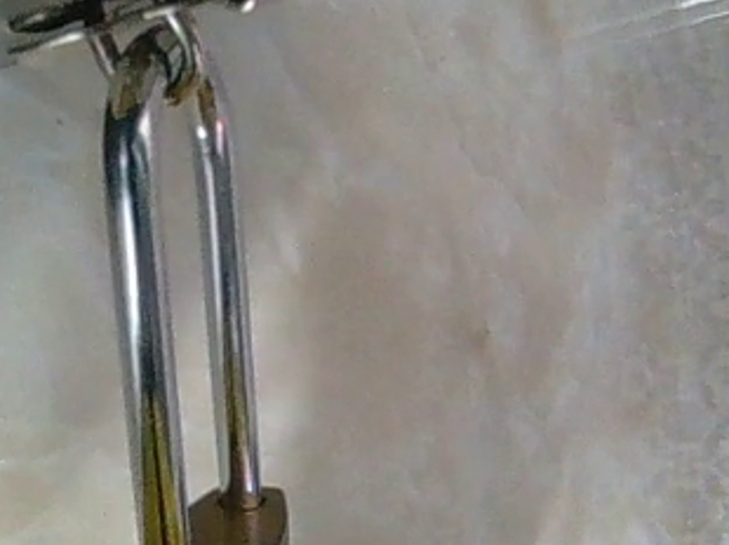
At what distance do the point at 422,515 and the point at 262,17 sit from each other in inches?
4.51

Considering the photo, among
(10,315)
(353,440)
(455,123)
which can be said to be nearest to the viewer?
(10,315)

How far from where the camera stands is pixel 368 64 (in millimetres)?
219

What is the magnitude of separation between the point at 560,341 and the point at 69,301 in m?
0.199

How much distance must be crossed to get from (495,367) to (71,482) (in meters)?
0.150

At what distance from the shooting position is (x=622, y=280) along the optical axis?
0.361 metres

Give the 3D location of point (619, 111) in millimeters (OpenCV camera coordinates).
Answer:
(97, -63, 385)

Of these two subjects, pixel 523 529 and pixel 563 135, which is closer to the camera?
pixel 523 529

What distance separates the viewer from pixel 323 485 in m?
0.182

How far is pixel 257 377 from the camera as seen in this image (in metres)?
0.169

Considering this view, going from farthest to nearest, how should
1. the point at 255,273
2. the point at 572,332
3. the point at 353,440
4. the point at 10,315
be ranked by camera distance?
the point at 572,332 > the point at 353,440 > the point at 255,273 > the point at 10,315

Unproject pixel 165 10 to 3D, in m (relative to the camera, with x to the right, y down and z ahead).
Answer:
(-0.016, -0.021, 0.072)

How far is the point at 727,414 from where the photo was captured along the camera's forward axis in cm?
47.7

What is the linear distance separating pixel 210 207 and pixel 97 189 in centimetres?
6.2

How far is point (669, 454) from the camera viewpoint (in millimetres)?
383

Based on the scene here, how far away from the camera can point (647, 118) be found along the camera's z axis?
421 mm

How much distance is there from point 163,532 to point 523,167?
23.4 cm

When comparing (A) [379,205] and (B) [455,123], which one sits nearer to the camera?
(A) [379,205]

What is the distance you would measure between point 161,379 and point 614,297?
298 mm

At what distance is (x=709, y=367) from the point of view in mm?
456

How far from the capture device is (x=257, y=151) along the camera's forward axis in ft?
0.583

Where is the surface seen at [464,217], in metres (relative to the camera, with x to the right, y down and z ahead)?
(0.025, -0.014, 0.252)

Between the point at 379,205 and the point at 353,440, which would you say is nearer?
the point at 353,440
